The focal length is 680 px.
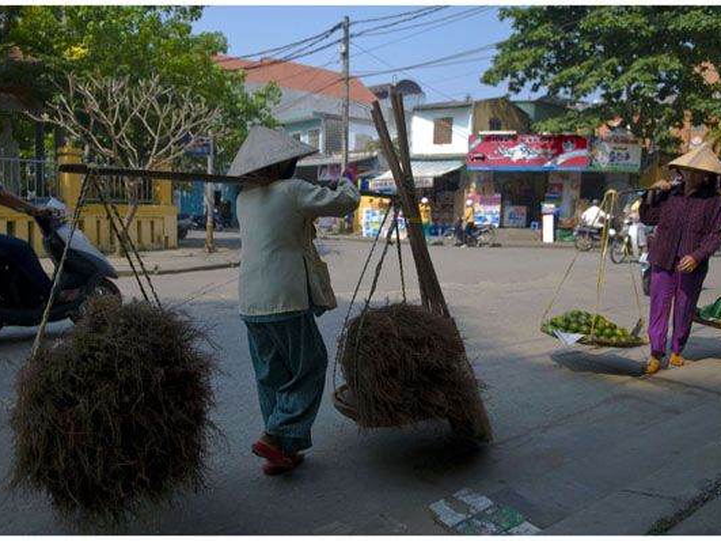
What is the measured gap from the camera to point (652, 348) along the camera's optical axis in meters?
5.03

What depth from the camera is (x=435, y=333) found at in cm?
319

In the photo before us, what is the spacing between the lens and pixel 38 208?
5066mm

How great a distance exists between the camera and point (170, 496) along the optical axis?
2.54 meters

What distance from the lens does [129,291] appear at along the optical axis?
9.01 meters

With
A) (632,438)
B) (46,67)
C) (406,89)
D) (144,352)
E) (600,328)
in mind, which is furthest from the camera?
(406,89)

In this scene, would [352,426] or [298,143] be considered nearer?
[298,143]

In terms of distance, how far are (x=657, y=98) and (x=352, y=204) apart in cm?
2090

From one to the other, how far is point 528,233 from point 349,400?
2212 cm

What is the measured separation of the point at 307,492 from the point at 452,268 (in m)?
10.5

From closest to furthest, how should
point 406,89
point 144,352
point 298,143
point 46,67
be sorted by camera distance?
point 144,352, point 298,143, point 46,67, point 406,89

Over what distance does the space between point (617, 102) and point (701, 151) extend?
17.7 metres

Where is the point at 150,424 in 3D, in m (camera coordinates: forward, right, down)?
(2.43, -0.75, 0.55)

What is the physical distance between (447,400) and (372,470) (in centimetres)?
49

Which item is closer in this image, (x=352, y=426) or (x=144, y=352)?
(x=144, y=352)

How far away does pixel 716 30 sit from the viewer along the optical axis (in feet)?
61.6

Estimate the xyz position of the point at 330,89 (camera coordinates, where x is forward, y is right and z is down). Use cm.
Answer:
(4217, -186, -1124)

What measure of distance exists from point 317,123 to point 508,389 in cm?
2794

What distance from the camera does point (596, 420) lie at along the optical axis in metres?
4.01

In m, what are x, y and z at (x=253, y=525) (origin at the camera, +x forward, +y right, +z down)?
(2.67, -0.42, 1.00)

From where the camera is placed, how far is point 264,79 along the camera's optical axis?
40.1 m

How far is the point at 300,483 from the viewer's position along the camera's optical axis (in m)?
3.08
